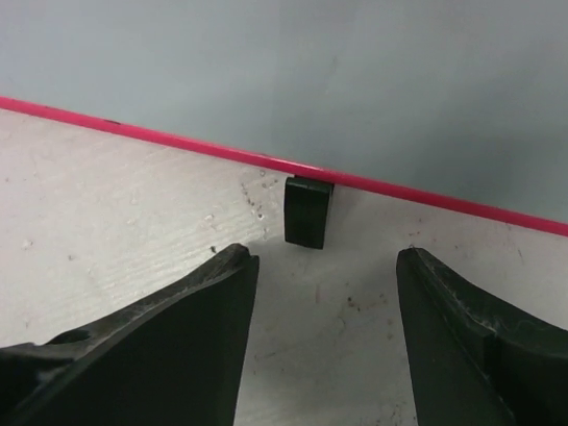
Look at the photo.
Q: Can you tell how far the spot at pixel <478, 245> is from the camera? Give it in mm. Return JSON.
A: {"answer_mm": 150}
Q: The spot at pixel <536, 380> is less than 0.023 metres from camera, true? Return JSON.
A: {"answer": false}
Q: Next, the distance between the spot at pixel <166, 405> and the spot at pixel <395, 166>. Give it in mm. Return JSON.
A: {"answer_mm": 110}
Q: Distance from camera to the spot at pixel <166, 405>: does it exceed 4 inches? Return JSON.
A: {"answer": false}
